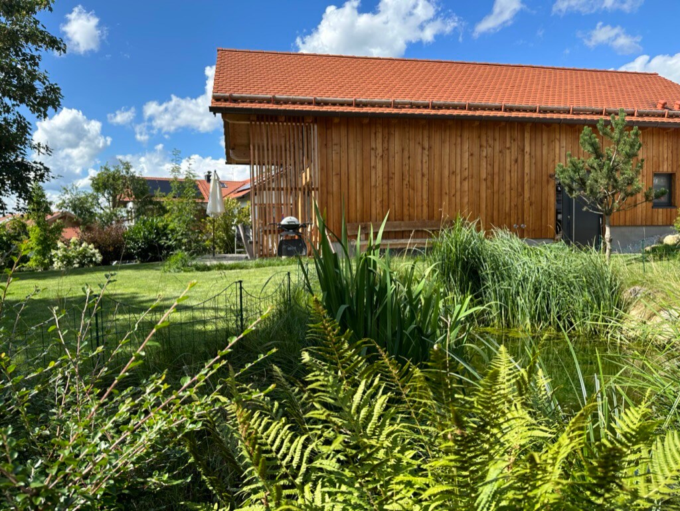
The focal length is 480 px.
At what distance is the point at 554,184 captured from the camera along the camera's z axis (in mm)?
12500

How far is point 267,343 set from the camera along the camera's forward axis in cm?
267

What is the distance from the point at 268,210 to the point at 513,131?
662 centimetres

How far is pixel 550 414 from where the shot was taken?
5.09 feet

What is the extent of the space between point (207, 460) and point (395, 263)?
9.82ft

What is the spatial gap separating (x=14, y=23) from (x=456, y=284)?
52.2 ft

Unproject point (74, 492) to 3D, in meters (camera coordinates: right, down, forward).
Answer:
(-0.57, 0.51, 1.03)

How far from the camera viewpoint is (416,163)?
11812 millimetres

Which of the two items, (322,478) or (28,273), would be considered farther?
(28,273)

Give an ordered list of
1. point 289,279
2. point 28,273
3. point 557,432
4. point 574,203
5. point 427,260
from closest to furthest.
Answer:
point 557,432 < point 289,279 < point 427,260 < point 28,273 < point 574,203

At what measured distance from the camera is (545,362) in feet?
10.3

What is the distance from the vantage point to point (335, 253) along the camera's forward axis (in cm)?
277

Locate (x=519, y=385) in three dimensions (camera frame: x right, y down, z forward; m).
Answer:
(0.41, 0.29, 1.08)

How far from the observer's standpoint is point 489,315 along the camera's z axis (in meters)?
4.43

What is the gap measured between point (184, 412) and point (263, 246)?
9.87 m

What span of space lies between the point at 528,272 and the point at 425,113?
7688 mm

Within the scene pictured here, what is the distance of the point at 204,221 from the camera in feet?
56.6

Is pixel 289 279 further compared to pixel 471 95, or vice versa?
pixel 471 95

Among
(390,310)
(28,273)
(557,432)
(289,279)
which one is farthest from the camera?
(28,273)

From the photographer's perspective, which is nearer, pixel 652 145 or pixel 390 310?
pixel 390 310

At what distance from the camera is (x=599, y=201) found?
871 cm

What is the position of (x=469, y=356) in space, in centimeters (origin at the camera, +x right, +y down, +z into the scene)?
(82, 63, 299)

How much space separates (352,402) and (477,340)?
8.93ft
